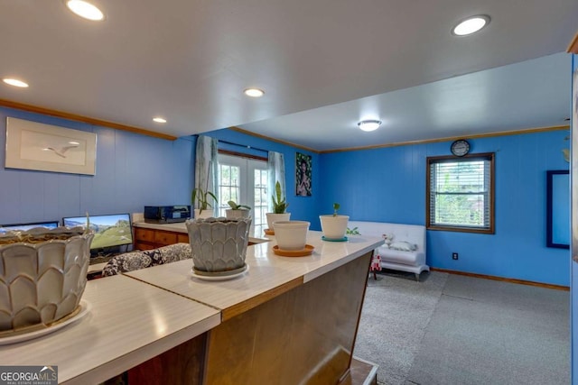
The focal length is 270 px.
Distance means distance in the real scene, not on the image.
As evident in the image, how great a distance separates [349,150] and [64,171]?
184 inches

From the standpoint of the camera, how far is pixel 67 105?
2.36 metres

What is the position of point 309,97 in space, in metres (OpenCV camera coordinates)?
(0.17, -0.77, 2.19)

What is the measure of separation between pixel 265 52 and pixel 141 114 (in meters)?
1.71

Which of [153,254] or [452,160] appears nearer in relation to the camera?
[153,254]

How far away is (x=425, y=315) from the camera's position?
302 centimetres

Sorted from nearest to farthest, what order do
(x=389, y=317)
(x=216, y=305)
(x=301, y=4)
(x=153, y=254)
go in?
(x=216, y=305) → (x=301, y=4) → (x=153, y=254) → (x=389, y=317)

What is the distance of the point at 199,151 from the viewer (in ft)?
11.8

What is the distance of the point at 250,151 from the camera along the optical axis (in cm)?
438

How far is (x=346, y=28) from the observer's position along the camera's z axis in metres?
1.30

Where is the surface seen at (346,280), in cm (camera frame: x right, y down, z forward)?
(29, 45, 138)

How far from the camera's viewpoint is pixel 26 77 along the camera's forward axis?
5.98 ft

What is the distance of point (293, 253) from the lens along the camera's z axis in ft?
3.45

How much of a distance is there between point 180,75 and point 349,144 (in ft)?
13.1

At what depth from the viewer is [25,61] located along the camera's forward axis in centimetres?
160

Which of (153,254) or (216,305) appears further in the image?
(153,254)

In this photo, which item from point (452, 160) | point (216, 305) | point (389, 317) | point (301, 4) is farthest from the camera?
point (452, 160)

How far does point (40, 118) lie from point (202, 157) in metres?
1.61

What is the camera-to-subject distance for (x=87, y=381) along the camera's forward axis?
0.38 m

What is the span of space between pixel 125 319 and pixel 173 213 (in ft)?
9.03

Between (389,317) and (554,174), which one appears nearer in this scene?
(389,317)

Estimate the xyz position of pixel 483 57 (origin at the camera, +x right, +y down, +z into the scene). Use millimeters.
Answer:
(1111, -774, 1540)

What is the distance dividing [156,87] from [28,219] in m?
1.72
